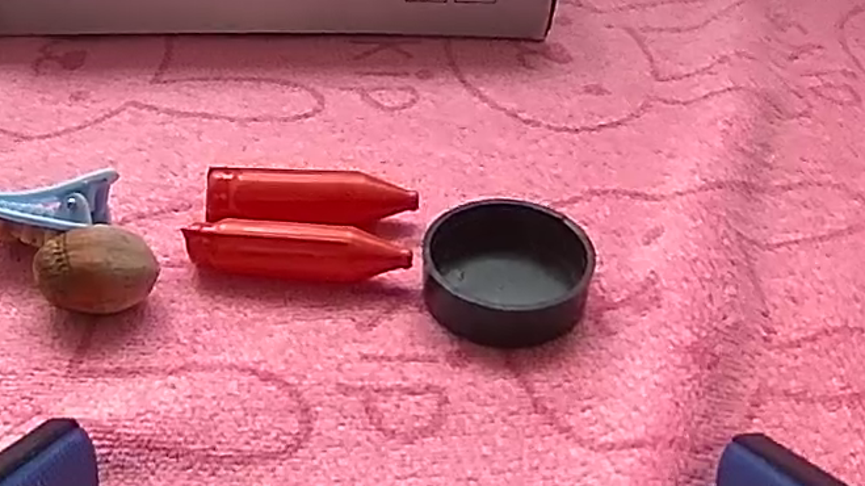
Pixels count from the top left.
From the camera's angle, does the black round plastic cap seen at column 509, row 267 head right if it's pushed away from the brown nut seen at column 95, row 267?
yes

Is the black round plastic cap seen at column 509, row 267's pixel column index in the image higher than the brown nut seen at column 95, row 267's?
yes

